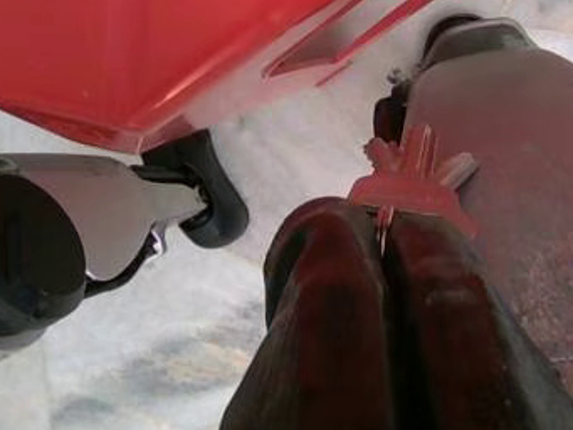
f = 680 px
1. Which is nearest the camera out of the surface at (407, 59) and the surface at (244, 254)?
The surface at (407, 59)
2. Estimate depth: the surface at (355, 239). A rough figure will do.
About 0.08 meters
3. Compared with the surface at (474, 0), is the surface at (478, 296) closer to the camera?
Yes
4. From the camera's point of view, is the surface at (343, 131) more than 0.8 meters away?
No
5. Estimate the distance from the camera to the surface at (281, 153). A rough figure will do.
About 0.66 meters
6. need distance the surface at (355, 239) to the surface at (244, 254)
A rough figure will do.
About 0.63 meters
